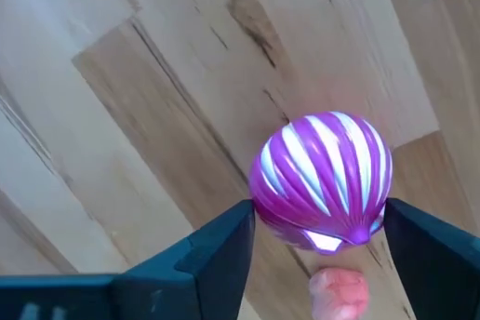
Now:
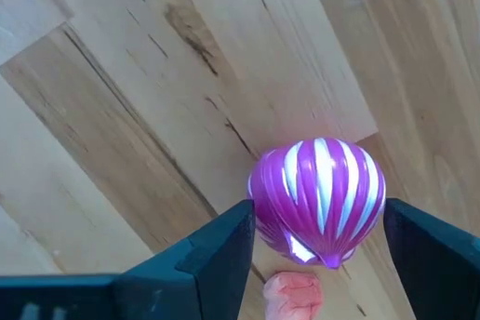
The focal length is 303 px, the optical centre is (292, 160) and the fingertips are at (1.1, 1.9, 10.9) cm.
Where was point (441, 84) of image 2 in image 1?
out of view
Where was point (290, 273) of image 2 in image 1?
[337, 268]
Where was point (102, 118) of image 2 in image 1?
[163, 109]
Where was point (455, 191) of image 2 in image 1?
out of view
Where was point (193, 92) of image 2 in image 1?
[251, 84]
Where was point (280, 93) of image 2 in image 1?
[338, 86]
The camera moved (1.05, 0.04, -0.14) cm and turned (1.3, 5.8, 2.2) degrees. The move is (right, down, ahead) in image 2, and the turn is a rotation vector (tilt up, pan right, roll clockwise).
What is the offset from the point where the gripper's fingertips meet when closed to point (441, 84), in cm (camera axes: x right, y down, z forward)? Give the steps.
Match in image 1: out of view, so can't triangulate
Estimated depth ~ 12.9 cm
Right of the camera = (x - centre x) * depth / focal length = (441 - 292) * 12.9 / 303 = 6.3 cm
Down from the camera = (y - centre y) * depth / focal length = (84 - 160) * 12.9 / 303 = -3.2 cm
From the fingertips = (right, down, depth) - fingertips = (6.3, -3.2, 12.9) - (1.1, 1.9, 10.9) = (5.2, -5.1, 2.0) cm
If I closed now, would that point be between the fingertips? no
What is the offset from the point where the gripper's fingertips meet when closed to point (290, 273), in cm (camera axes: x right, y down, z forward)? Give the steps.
Match in image 1: (337, 268)
Lens distortion: small
Corrected for the turn = (337, 268) rotated by (-1.3, -5.8, -2.2) degrees = (310, 273)
Shift in x = 310 - 290 = 20 px
Pixels from centre = 310 - 292 = 18 px
Depth = (focal length * move right - pixels from centre * move ahead) / shift = (303 * 1.05 - 18 * (-0.14)) / 20 = (318.15 - (-2.52)) / 20 = 320.67 / 20 = 16.0 cm
Right of the camera = (x - centre x) * depth / focal length = (290 - 292) * 16.0 / 303 = -0.1 cm
Down from the camera = (y - centre y) * depth / focal length = (273 - 160) * 16.0 / 303 = 6.0 cm
From the fingertips = (right, down, depth) - fingertips = (-0.1, 6.0, 16.0) - (1.1, 1.9, 10.9) = (-1.2, 4.1, 5.1) cm
If I closed now, would that point be between the fingertips? no
